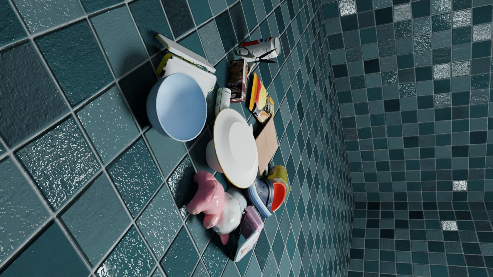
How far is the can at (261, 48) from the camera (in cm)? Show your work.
Edge pixels: (237, 53), (280, 45)
Real size across the line of sight ≈ 15.5 cm
Apparent size = √((280 − 237)² + (53 − 45)²) = 44 px
Focal length ≈ 350 px
Depth = focal length × real size ÷ apparent size = 350 × 15.5 ÷ 44 = 123.3 cm
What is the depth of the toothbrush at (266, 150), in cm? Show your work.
Edge pixels: (264, 132), (260, 175)
Real size across the line of sight ≈ 16.8 cm
Apparent size = √((264 − 260)² + (175 − 132)²) = 43 px
Depth = focal length × real size ÷ apparent size = 350 × 16.8 ÷ 43 = 136.7 cm
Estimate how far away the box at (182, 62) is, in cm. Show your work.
Edge pixels: (155, 37), (215, 68)
Real size across the line of sight ≈ 16.9 cm
Apparent size = √((215 − 155)² + (68 − 37)²) = 68 px
Depth = focal length × real size ÷ apparent size = 350 × 16.9 ÷ 68 = 87.0 cm
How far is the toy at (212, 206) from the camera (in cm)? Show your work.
Edge pixels: (193, 177), (240, 222)
Real size across the line of sight ≈ 17.3 cm
Apparent size = √((240 − 193)² + (222 − 177)²) = 65 px
Depth = focal length × real size ÷ apparent size = 350 × 17.3 ÷ 65 = 93.2 cm
